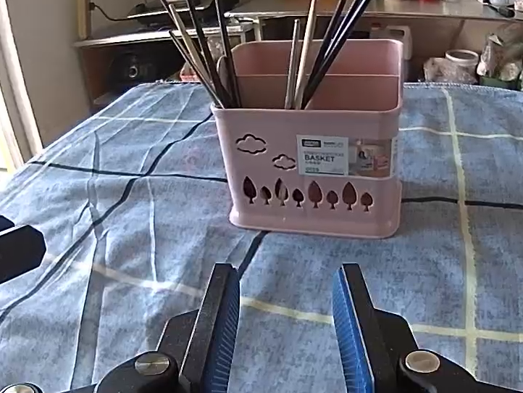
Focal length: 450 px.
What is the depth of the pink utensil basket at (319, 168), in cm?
35.4
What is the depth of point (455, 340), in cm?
25.1
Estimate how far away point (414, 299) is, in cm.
28.9
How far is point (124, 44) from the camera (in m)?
1.665
